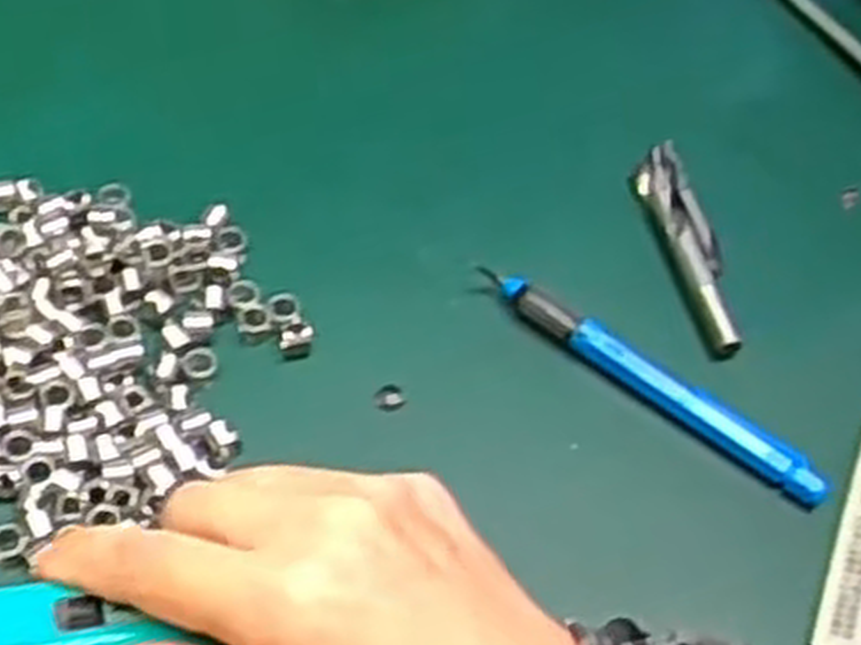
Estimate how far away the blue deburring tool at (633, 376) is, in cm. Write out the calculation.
Opposite edges: (479, 271), (829, 496)
Physical size across the view ~ 12.8 cm
Size in pixels = sqrt((829 - 479)**2 + (496 - 271)**2) = 416 px
Focal length ~ 1330 px
Distance from the camera = focal length * physical size / size in pixels = 1330 * 12.8 / 416 = 40.9 cm
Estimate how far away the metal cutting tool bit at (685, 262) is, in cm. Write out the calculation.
Opposite edges: (647, 151), (740, 350)
Physical size across the view ~ 7.3 cm
Size in pixels = sqrt((740 - 647)**2 + (350 - 151)**2) = 220 px
Distance from the camera = focal length * physical size / size in pixels = 1330 * 7.3 / 220 = 44.1 cm
